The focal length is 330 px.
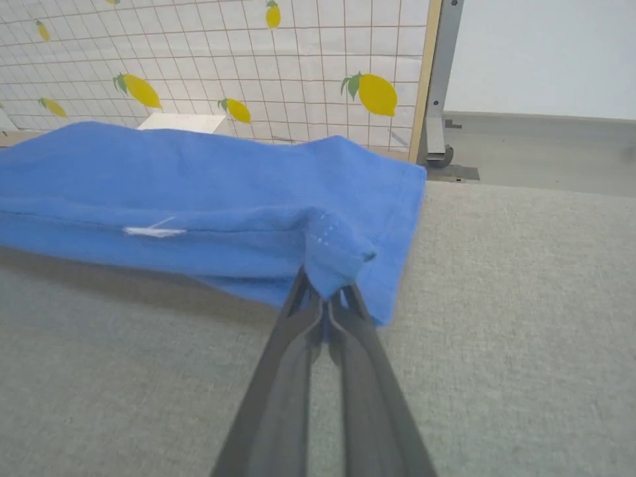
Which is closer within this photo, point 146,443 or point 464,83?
point 146,443

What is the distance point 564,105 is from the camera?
0.654m

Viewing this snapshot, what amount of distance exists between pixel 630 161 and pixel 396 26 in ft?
1.947

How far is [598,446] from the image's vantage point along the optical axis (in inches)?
5.32

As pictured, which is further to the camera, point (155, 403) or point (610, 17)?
point (610, 17)

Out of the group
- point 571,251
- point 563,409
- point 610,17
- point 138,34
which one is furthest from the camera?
point 138,34

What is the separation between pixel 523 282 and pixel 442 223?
5.8cm

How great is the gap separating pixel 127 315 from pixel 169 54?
650 mm

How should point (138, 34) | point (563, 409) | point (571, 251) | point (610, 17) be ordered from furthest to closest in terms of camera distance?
point (138, 34) > point (610, 17) > point (571, 251) > point (563, 409)

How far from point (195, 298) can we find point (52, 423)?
0.291 ft

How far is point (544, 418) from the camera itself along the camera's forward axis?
143 mm

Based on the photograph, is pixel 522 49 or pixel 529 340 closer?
pixel 529 340

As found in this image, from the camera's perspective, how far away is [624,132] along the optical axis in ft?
2.180

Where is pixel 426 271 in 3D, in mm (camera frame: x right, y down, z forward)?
(65, 20, 195)

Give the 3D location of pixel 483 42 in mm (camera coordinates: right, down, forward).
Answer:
(309, -365, 599)

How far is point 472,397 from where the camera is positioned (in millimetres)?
150

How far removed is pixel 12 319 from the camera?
0.605 ft

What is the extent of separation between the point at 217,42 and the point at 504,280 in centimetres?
64.4

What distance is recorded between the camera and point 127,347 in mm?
174

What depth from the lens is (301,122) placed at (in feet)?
2.277

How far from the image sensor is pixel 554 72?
61.2 centimetres

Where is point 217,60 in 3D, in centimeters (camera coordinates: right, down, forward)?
(-19.7, -35.1, 63.2)
